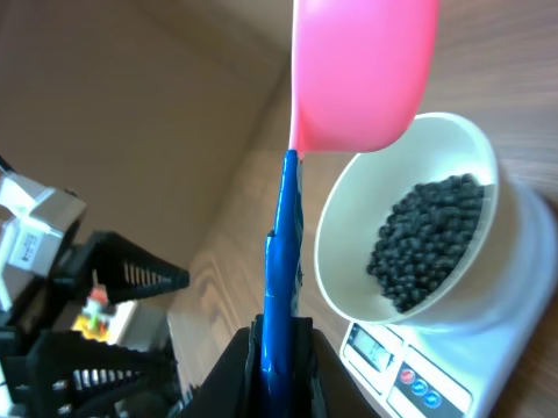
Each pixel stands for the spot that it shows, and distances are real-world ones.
The spot at pixel (120, 89) and the spot at pixel (520, 393): distance? Roughly is fine. Reply in plain English.
The segment joining the spot at pixel (120, 89) and the spot at pixel (520, 393) has a length of 0.91 metres.
Can you tell how far the spot at pixel (120, 89) is from the camera? Roughly is fine. Reply in plain English.
From the viewpoint of this photo, the spot at pixel (120, 89) is 0.87 metres away.
Between the spot at pixel (51, 279) and the spot at pixel (542, 171), which is further from where the shot was taken? Reply in plain English.
Checking the spot at pixel (542, 171) against the spot at pixel (51, 279), the farther from the camera turns out to be the spot at pixel (542, 171).
Say the depth of the spot at pixel (345, 44). Roughly is fine. Reply in plain English.
The photo places the spot at pixel (345, 44) at a depth of 0.10 metres.
Depth reading at the spot at pixel (495, 230)? Roughly is fine. Reply in plain English.
From where the picture was taken, the spot at pixel (495, 230) is about 0.22 metres away.
